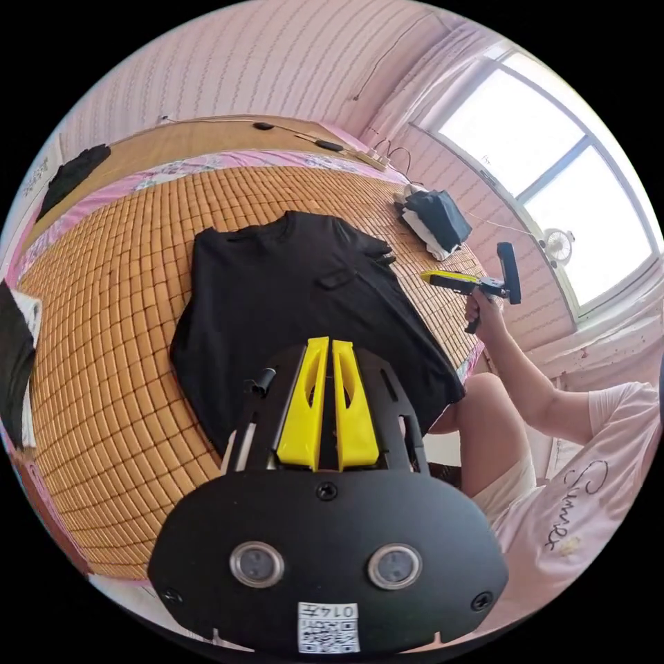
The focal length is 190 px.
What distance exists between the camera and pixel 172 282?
24.3 cm

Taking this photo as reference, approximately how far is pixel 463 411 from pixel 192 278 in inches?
25.76

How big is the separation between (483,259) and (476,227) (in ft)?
0.77

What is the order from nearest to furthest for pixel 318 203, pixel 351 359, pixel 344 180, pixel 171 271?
pixel 351 359, pixel 171 271, pixel 318 203, pixel 344 180

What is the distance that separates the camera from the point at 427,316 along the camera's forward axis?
17.54 inches

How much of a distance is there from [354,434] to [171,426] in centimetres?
25.6

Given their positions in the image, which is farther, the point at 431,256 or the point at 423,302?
the point at 431,256

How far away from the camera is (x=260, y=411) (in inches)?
2.90

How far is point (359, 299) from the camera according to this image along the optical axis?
372 mm

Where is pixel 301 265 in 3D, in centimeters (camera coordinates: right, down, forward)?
(-6.1, -14.0, 34.6)

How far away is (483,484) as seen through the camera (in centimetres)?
27.0

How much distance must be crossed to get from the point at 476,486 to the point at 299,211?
0.74 m

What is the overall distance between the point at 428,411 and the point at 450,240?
53.7 cm

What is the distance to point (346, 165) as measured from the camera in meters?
0.65

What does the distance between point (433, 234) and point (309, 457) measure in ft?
2.34

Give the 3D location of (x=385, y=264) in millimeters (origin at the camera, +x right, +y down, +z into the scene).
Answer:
(123, -180, 434)

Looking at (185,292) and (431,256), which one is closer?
(185,292)

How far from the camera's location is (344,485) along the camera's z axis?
0.05 m

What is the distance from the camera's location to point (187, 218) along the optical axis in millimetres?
286

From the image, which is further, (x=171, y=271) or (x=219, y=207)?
(x=219, y=207)

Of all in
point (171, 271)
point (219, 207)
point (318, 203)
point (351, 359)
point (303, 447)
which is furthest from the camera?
point (318, 203)

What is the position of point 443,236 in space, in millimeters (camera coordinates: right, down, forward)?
(361, -341, 528)

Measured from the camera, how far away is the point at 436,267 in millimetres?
562
